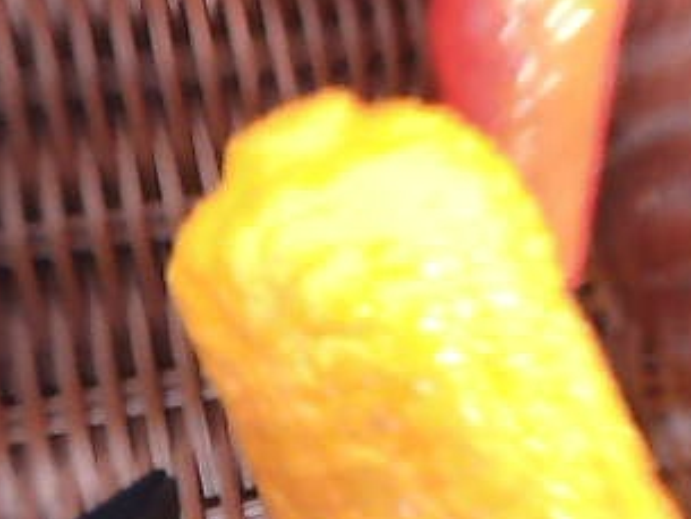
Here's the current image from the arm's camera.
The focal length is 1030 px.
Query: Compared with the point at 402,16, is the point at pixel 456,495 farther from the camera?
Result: nope
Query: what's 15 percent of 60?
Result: It's 9
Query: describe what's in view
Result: A bumpy, rounded object fills much of the frame, blurry and brightly lit. Behind it is a woven wicker surface, with a shiny reddish-orange item at the top right. A small dark shape pokes in at the bottom left.
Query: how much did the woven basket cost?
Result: I can't tell the basket's price from a photo.
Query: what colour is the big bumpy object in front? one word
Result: Yellow
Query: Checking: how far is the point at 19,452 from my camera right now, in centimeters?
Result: roughly 15.7 cm
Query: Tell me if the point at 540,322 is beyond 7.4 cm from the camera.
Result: yep
